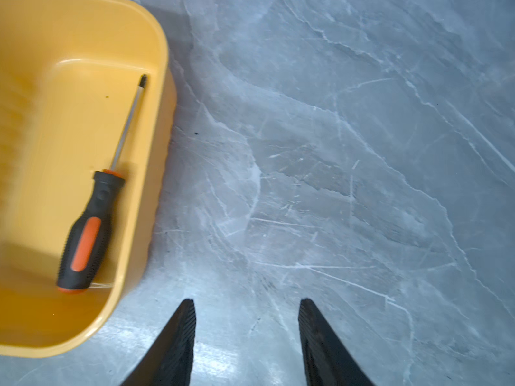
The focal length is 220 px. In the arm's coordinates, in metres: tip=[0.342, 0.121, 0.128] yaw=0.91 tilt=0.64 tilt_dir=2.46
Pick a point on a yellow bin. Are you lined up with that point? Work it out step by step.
Yellow bin: at (49, 63)
Going straight down, the gripper lands at: (248, 265)
Error right in the picture ≈ -0.203 m
Error up in the picture ≈ 0.189 m
Picture right, in the arm's axes = (cos(yaw), sin(yaw)) = (cos(0.91), sin(0.91)) = (0.614, 0.790)
Picture up, in the arm's axes = (-sin(yaw), cos(yaw)) = (-0.790, 0.614)
Move = error right × picture right + error up × picture up = -0.203 × (0.614, 0.790) + 0.189 × (-0.790, 0.614) = (-0.274, -0.044) m
Goal = tip + move = (0.342, 0.121) + (-0.274, -0.044) = (0.068, 0.077) m
Length of the move = √((-0.274)² + (-0.044)²) = 0.278 m
Lined up (within 0.02 m)? 0.278 ≥ 0.02, so no
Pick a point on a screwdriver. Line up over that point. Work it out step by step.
Screwdriver: at (92, 228)
Going straight down, the gripper lands at: (248, 265)
Error right in the picture ≈ -0.130 m
Error up in the picture ≈ 0.033 m
Picture right, in the arm's axes = (cos(yaw), sin(yaw)) = (cos(0.91), sin(0.91)) = (0.614, 0.790)
Picture up, in the arm's axes = (-sin(yaw), cos(yaw)) = (-0.790, 0.614)
Move = error right × picture right + error up × picture up = -0.130 × (0.614, 0.790) + 0.033 × (-0.790, 0.614) = (-0.106, -0.082) m
Goal = tip + move = (0.342, 0.121) + (-0.106, -0.082) = (0.236, 0.039) m
Length of the move = √((-0.106)² + (-0.082)²) = 0.134 m
Lined up before the move (within 0.02 m)? 0.134 ≥ 0.02, so no
